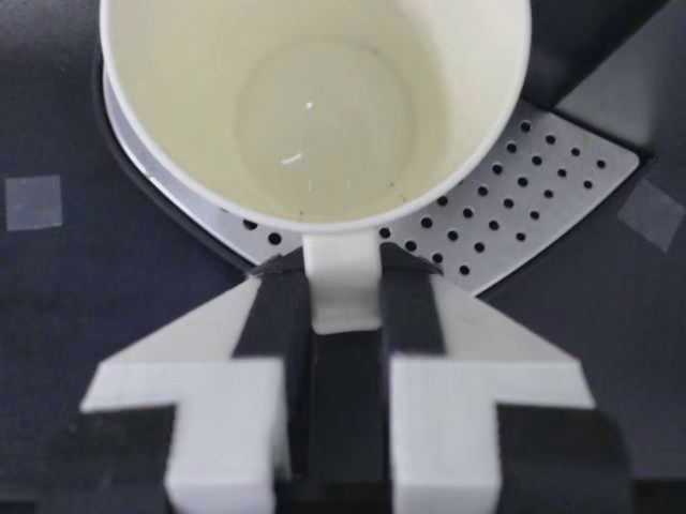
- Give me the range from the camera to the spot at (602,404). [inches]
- 9.8 in
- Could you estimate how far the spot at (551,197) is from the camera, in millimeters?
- 222 mm
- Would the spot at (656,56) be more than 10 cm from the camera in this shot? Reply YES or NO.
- YES
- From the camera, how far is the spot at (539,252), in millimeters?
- 218 mm
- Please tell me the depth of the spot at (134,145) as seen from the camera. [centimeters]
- 21.2 cm
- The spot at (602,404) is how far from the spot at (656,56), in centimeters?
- 12.8 cm
